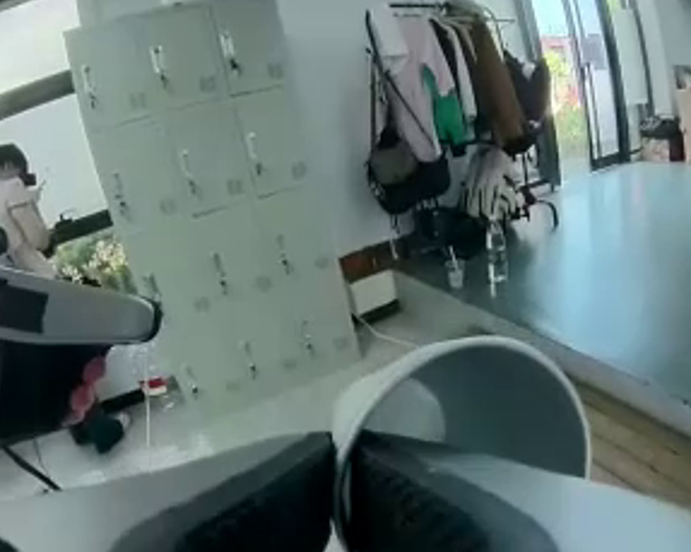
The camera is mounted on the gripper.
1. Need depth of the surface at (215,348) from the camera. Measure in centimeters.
162.8 centimeters
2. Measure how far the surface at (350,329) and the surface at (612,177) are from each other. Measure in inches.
130.8 inches
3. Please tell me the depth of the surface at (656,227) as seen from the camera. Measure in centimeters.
186.1 centimeters
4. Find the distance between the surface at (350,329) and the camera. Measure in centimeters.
188.0 centimeters
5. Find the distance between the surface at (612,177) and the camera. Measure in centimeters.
320.9 centimeters
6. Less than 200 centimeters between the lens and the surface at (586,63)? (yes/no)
no
